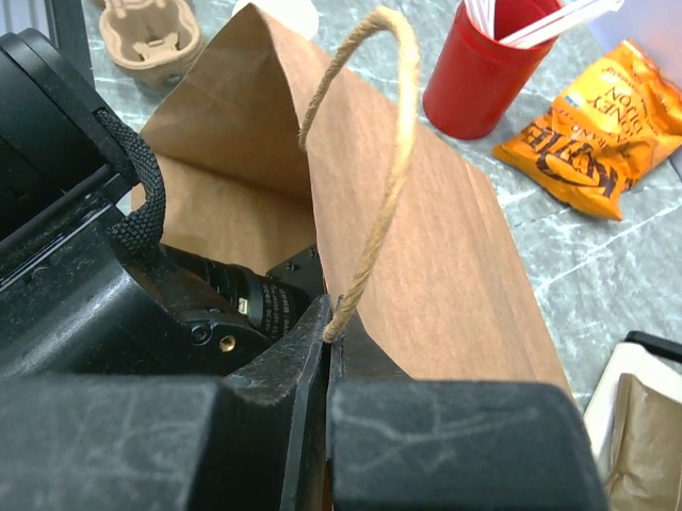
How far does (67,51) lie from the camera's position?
538mm

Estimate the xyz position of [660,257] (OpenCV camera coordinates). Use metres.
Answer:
(0.388, 0.005, 0.516)

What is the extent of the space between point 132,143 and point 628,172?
576mm

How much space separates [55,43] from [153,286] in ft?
2.028

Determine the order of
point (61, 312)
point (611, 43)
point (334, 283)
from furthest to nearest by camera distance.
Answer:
1. point (611, 43)
2. point (334, 283)
3. point (61, 312)

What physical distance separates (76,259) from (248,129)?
0.560ft

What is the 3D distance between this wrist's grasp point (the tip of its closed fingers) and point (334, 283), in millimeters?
8

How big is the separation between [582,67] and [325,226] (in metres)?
0.626

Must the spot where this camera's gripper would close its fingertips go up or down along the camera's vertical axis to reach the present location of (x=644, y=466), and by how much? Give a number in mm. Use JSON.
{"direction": "down", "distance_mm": 175}

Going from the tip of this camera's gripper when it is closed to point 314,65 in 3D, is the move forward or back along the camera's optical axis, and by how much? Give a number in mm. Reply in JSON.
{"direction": "forward", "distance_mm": 41}

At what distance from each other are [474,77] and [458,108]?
0.170 feet

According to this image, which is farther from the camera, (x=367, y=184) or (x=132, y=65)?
(x=132, y=65)

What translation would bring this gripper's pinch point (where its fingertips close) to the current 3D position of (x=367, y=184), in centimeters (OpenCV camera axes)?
(1.4, -5.0, 4.2)

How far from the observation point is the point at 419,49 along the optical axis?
588 mm

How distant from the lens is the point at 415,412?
1.27 inches

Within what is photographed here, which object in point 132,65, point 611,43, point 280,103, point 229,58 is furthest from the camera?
point 611,43

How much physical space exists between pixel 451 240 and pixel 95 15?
23.71 inches

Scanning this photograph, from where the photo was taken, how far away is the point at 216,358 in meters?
0.096

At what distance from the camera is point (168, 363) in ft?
0.293

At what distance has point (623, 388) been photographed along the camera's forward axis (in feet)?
1.343

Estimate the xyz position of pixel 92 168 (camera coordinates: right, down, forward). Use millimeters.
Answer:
(-83, -27, 134)

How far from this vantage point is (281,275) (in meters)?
0.237

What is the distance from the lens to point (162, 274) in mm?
118

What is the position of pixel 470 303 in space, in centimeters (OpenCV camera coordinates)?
(6.6, 2.7, 22.6)

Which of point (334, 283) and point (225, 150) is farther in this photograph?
point (225, 150)

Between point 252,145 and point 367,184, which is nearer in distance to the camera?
point 367,184

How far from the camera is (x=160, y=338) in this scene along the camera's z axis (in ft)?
0.285
